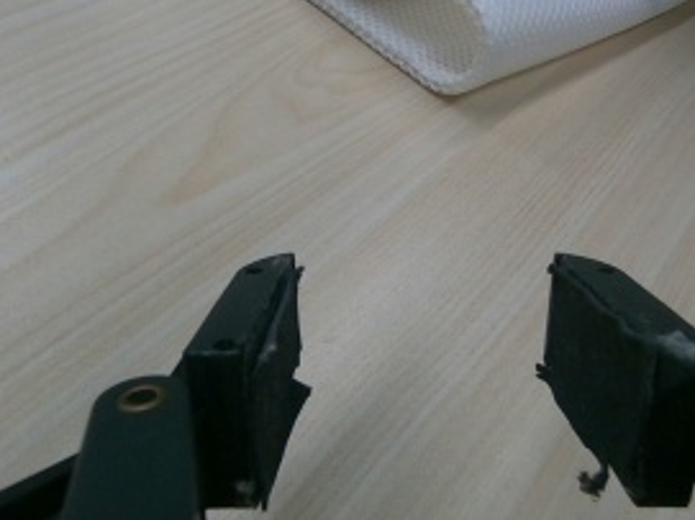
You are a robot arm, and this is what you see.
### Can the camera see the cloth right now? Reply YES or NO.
YES

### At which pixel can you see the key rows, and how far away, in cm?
I don't see the key rows anywhere in the frame.

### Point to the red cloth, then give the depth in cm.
I can't find the red cloth in this picture.

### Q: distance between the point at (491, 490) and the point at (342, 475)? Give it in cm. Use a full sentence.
The point at (491, 490) and the point at (342, 475) sit about 3.9 cm from each other.

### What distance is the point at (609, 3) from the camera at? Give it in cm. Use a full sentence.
From where the picture was taken, the point at (609, 3) is about 26.1 cm away.

